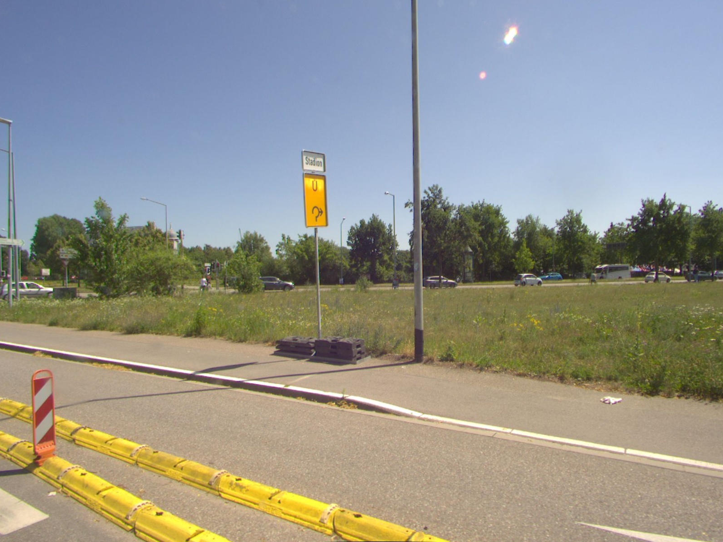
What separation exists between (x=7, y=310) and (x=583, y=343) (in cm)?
1969

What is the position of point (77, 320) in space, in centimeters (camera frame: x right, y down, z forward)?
(-862, 143, 1377)

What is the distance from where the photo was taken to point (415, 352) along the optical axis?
7623 millimetres

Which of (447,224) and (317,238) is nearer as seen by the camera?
(447,224)

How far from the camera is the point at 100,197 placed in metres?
24.8

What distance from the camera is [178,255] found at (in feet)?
98.3

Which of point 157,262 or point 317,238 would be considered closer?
point 157,262

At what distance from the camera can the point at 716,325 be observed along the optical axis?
9277mm

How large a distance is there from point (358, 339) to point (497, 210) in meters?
72.3

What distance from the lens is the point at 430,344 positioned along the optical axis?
8251mm

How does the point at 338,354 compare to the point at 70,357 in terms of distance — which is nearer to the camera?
the point at 338,354

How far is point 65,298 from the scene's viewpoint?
2243 cm

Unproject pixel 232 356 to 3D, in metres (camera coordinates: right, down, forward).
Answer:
(-2.36, 1.51, 8.22)

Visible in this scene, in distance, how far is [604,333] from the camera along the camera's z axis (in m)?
8.85

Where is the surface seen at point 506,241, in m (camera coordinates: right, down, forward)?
(24.32, -4.79, 73.57)

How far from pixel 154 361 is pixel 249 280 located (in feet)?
86.3

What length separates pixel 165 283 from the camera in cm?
2916

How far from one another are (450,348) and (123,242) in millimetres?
23870

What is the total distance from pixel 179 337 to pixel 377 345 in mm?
5369

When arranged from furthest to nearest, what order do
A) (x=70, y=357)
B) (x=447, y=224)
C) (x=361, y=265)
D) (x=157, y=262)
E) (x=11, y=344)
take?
(x=361, y=265) > (x=447, y=224) > (x=157, y=262) > (x=11, y=344) > (x=70, y=357)

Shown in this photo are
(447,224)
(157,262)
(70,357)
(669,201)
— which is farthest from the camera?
(669,201)

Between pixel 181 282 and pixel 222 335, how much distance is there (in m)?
19.3

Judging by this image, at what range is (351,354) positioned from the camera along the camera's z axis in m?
7.37
